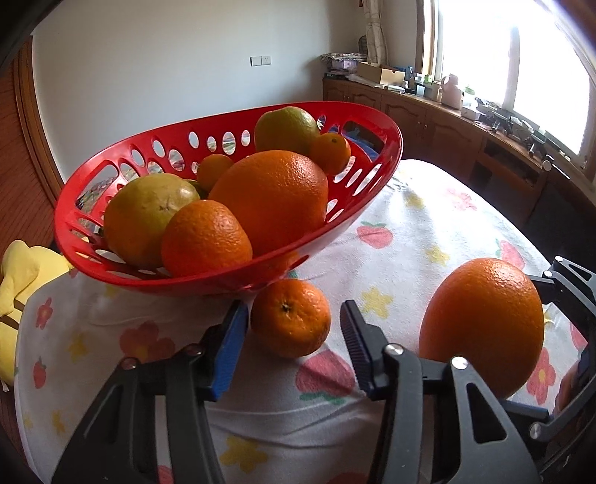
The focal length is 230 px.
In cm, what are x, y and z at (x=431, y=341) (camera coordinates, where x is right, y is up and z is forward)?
(6.8, -4.8, 9.3)

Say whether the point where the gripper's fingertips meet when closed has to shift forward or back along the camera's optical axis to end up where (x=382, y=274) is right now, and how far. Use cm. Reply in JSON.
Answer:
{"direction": "forward", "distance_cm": 3.9}

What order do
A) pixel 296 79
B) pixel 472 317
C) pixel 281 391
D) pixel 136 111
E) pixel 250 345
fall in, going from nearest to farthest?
pixel 472 317, pixel 281 391, pixel 250 345, pixel 136 111, pixel 296 79

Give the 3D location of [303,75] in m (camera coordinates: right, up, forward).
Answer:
(0.069, 1.533, 1.622)

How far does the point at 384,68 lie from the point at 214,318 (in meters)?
2.002

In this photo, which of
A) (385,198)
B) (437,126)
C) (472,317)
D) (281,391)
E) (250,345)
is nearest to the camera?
(472,317)

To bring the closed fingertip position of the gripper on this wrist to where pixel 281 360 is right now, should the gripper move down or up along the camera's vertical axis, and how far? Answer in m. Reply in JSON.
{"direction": "down", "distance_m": 0.034}

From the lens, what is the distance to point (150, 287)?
0.211ft

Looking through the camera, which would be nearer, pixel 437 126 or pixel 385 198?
pixel 385 198

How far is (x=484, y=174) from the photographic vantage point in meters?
0.833

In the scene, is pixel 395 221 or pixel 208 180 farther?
pixel 395 221

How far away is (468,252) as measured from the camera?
18.1cm

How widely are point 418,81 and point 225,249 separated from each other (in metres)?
1.860

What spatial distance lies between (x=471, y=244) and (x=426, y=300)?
0.103 m

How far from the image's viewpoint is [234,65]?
4.426 ft

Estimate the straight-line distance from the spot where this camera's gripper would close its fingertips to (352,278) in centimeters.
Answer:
5.9

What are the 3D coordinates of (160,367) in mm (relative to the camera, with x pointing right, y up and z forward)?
(-49, -44, 64)

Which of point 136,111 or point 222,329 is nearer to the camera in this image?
point 222,329

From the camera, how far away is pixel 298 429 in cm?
9.7

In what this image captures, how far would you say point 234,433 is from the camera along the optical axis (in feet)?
0.307

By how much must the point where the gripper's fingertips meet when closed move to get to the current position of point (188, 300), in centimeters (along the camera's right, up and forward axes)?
(-8.1, -0.6, 2.6)

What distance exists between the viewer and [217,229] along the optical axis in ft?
0.299

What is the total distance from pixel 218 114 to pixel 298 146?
4.88 inches

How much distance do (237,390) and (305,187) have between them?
0.417ft

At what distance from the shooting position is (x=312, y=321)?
110 millimetres

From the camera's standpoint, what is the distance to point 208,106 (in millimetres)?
1507

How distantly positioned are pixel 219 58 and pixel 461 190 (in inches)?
74.59
